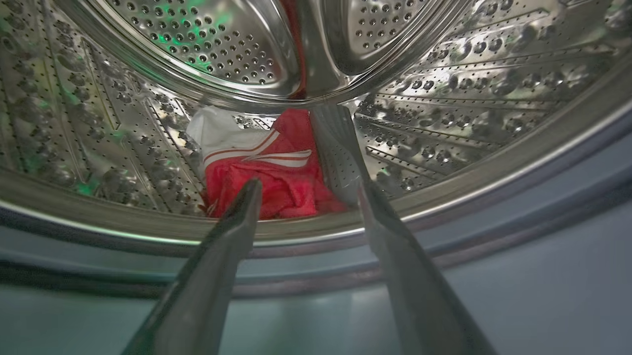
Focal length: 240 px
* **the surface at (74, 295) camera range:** 4 inches
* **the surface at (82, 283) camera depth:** 4 inches
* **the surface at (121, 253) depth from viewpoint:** 5 inches
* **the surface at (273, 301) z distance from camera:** 5 inches
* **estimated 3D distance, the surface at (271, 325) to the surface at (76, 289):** 4 inches
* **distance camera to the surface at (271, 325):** 5 inches
